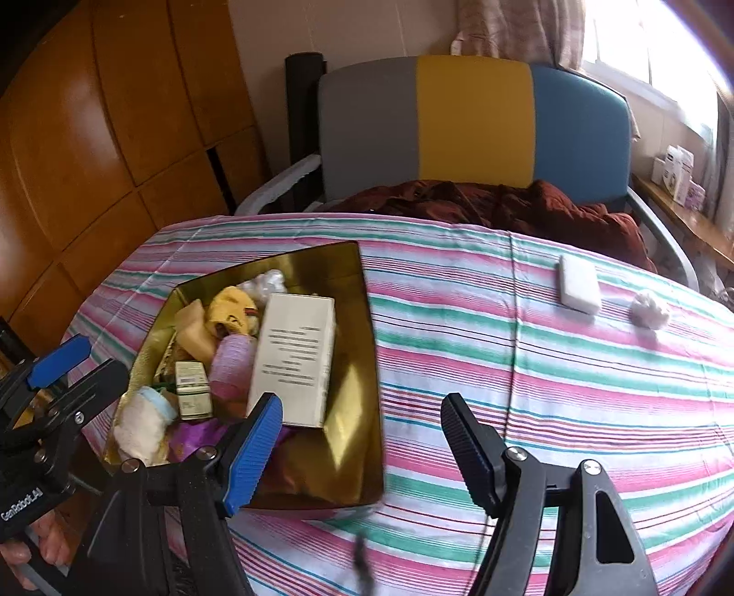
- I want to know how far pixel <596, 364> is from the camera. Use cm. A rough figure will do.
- Depth: 22 cm.
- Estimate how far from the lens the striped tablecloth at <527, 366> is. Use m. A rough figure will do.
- That's 0.24 m.
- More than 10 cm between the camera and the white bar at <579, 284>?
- Yes
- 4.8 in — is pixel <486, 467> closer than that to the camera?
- Yes
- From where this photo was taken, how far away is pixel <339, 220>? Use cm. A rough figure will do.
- 48 cm, roughly.
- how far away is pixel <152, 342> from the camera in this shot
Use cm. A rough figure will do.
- It's roughly 29 cm from the lens.
